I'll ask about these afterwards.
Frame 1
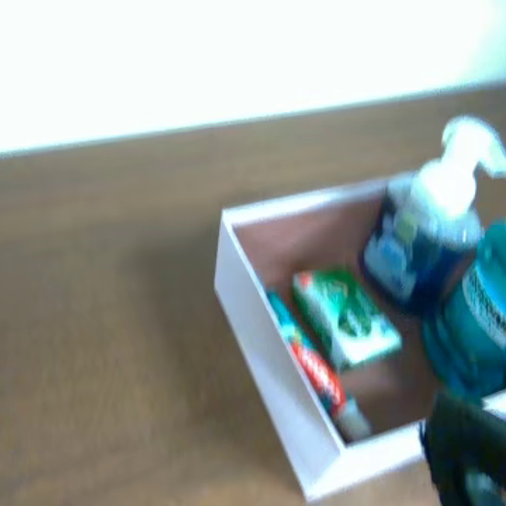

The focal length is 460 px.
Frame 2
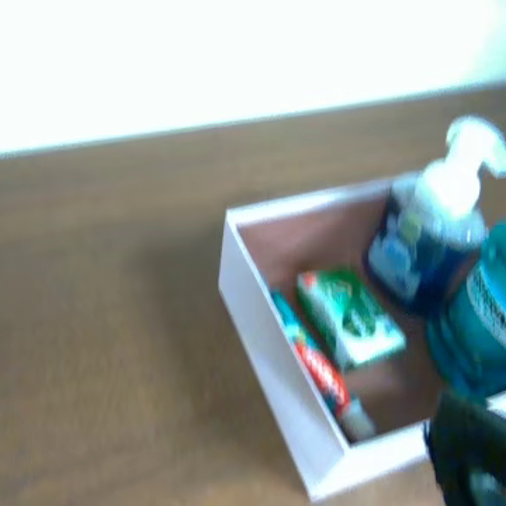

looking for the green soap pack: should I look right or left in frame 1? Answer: Right.
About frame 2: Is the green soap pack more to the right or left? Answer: Right.
